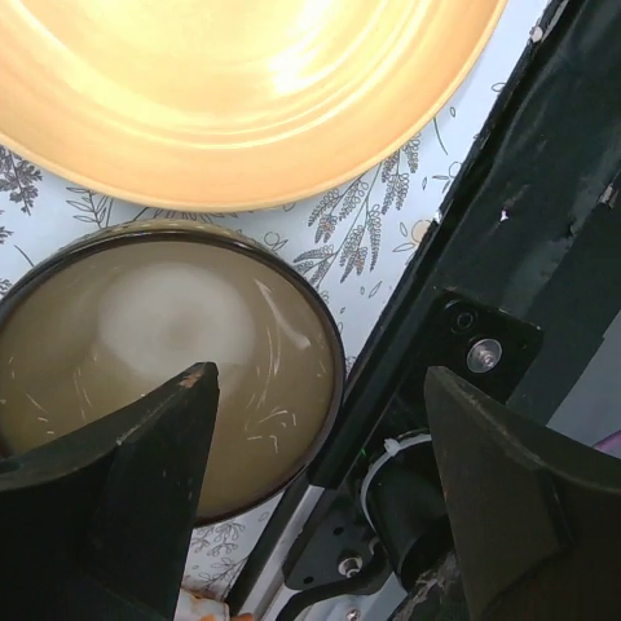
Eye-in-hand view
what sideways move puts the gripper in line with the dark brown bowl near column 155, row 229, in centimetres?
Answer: left by 4.4
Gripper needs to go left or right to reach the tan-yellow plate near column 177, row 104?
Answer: left
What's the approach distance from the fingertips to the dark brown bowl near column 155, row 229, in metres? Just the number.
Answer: 0.023
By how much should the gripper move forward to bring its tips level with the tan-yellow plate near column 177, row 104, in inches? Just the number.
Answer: 3.1
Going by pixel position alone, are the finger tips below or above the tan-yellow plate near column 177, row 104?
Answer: below
